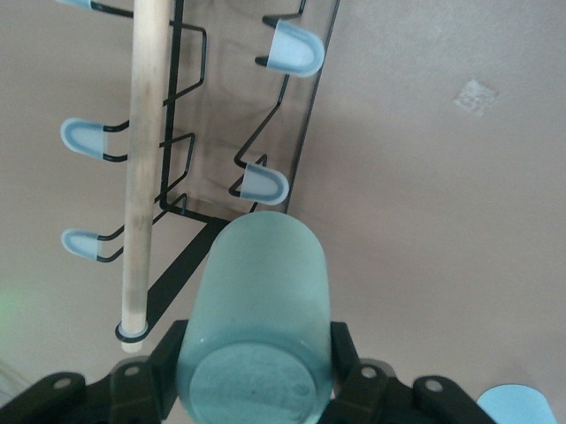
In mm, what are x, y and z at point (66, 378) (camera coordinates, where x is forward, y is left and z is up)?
(104, 67, -51)

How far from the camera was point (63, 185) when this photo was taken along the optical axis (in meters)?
0.38

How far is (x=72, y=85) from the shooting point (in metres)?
0.33

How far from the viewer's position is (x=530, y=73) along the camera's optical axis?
0.27m

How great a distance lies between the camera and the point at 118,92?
1.073ft

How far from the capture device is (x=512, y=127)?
0.28 metres

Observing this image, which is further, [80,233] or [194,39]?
[194,39]

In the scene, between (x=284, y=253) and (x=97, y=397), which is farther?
(x=284, y=253)

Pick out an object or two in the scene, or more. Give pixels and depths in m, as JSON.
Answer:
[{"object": "mint green cup", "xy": [256, 326], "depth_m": 0.122}]

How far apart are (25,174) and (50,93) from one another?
106mm

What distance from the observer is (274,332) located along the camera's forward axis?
0.12 metres

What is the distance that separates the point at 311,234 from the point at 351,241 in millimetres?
167

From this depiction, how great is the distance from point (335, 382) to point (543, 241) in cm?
29.8

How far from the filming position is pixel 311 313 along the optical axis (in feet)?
0.45

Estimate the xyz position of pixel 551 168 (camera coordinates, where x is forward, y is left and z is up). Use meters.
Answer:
(0.292, -0.230, 0.039)

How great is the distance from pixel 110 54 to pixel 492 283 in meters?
0.43

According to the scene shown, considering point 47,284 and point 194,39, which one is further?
point 47,284

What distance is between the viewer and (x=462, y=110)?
0.29 meters
